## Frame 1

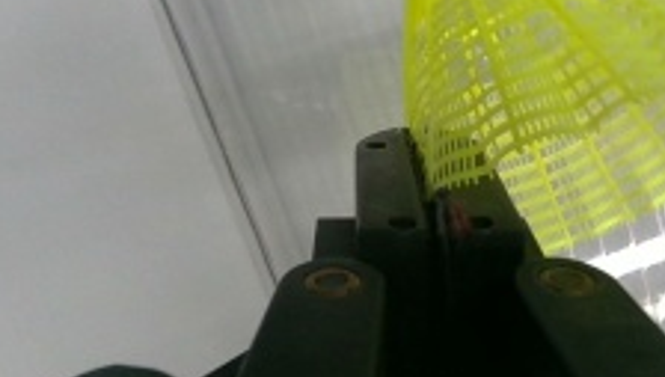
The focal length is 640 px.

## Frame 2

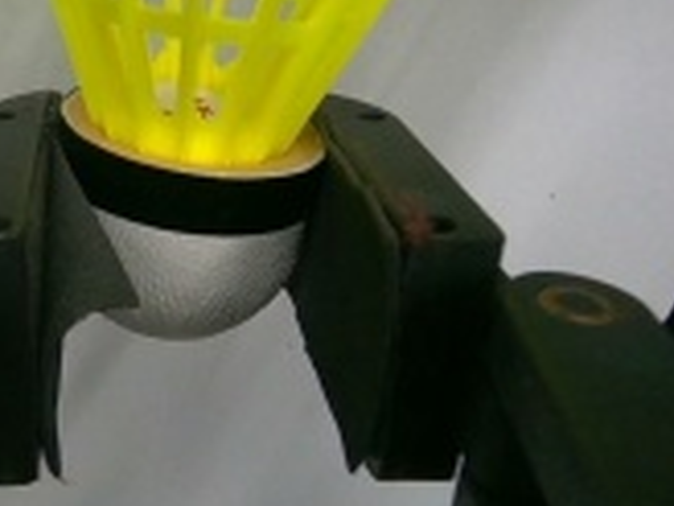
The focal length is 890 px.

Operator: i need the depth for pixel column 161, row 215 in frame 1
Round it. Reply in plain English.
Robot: 7 in, roughly.
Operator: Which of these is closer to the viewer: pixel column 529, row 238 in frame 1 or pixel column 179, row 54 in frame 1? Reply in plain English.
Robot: Pixel column 529, row 238 in frame 1 is nearer.
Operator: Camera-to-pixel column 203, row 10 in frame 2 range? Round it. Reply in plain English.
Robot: Looks like 3 in.
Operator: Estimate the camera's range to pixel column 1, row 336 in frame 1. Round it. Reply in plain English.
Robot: Depth: 7 in.
